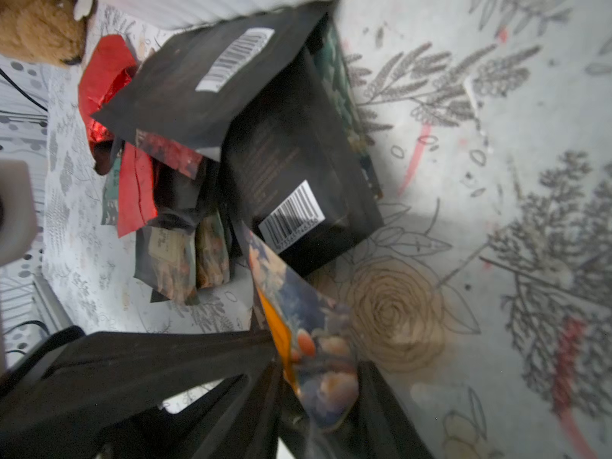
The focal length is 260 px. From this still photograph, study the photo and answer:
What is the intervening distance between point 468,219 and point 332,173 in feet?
0.15

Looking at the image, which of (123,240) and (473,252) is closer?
(473,252)

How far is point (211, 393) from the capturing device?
11.9 cm

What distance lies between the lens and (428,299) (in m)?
0.08

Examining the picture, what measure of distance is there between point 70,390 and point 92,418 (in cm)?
1.0

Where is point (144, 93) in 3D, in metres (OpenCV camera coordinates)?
(-0.086, -0.068, 0.142)

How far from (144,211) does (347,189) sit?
0.370 ft

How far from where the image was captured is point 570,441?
0.06 meters

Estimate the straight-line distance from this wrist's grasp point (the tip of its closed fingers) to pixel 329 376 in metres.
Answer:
0.02

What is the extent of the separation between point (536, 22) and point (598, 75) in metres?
0.02

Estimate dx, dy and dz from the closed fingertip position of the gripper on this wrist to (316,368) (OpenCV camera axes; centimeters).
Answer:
(-0.2, -1.0, -1.6)

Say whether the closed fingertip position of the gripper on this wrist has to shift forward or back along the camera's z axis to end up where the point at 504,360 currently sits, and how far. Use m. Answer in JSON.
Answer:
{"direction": "back", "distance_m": 0.024}

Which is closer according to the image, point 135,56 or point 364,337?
point 364,337

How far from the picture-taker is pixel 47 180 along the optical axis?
455 mm

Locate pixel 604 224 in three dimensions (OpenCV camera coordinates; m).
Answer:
(0.072, -0.001, 0.058)

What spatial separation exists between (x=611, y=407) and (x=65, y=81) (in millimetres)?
566

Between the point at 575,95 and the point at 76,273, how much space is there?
47.1cm

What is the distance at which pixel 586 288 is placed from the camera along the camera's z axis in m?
0.06

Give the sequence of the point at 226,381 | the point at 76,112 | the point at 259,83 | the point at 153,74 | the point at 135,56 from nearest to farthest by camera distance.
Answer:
the point at 259,83 → the point at 226,381 → the point at 153,74 → the point at 135,56 → the point at 76,112

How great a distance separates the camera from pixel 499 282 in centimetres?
7.1

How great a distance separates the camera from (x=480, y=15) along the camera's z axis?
74 mm

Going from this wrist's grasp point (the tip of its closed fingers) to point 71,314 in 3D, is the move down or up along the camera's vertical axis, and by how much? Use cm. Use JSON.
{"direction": "down", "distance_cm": 5.7}

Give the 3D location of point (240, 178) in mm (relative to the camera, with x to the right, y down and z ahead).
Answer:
(-29, -21, 116)

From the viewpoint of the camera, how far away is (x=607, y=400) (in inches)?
2.29

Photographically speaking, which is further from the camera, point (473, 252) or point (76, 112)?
point (76, 112)

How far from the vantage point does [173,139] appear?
105mm

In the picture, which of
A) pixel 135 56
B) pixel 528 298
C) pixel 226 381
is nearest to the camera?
pixel 528 298
